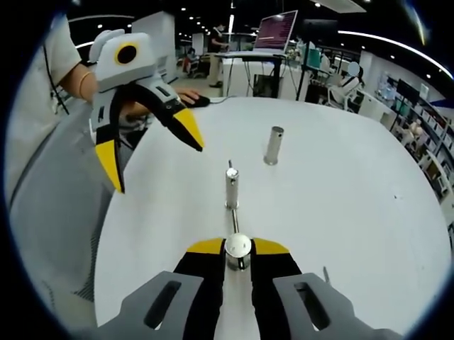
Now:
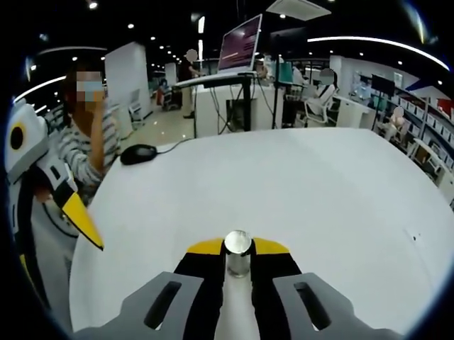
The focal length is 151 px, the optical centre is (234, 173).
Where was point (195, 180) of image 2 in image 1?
[239, 119]
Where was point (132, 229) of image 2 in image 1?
hidden
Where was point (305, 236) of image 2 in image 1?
[309, 157]
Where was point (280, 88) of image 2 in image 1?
[307, 72]
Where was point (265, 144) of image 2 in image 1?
[288, 108]
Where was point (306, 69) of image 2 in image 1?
[336, 59]
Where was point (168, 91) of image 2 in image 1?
[195, 59]
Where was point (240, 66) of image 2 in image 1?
[275, 48]
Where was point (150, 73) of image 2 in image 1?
[177, 41]
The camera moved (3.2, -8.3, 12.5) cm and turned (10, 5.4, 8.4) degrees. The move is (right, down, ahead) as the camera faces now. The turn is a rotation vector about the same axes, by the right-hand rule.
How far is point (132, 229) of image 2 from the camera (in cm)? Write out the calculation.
In image 1: hidden, so can't triangulate
Depth by eye ≈ 16.8 cm
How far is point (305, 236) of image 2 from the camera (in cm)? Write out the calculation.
In image 1: (309, 157)
Lens distortion: too large to triangulate
Depth by eye ≈ 16.2 cm
